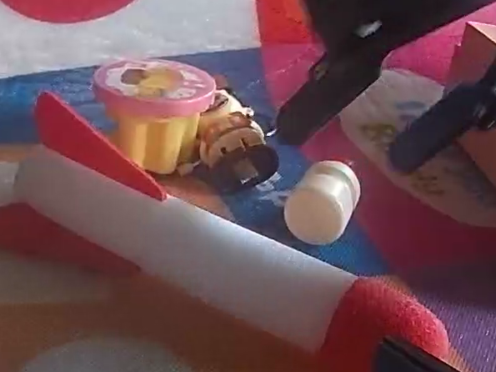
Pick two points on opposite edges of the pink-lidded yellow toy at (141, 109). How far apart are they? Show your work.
Real size ≈ 4.7 cm
Edges: (95, 94), (196, 127)
Size in pixels = √((196 − 95)² + (127 − 94)²) = 106 px
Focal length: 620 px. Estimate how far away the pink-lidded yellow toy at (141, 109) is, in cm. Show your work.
Depth = focal length × real size / size in pixels = 620 × 4.7 / 106 = 27.5 cm
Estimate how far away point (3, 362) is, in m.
0.184
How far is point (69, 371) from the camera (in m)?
0.184
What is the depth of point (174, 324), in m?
0.207
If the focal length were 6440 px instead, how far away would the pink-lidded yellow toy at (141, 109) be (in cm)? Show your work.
Depth = focal length × real size / size in pixels = 6440 × 4.7 / 106 = 285.5 cm
